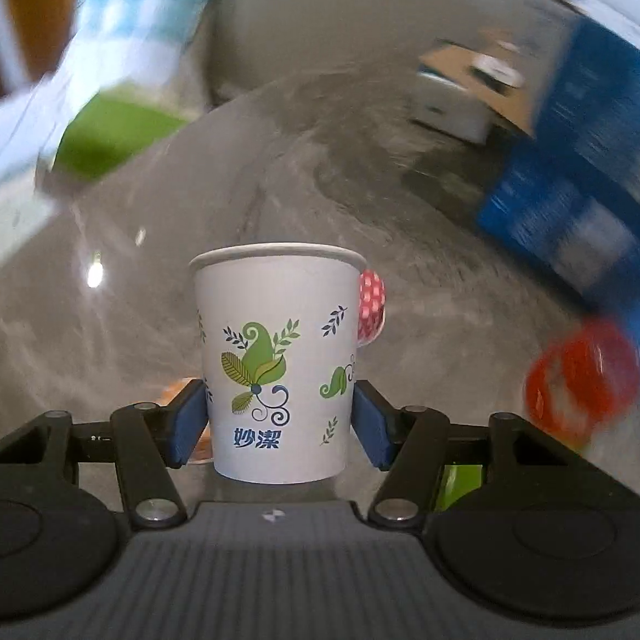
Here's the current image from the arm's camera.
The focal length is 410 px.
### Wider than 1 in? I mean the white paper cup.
yes

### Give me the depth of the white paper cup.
approximately 4.4 in

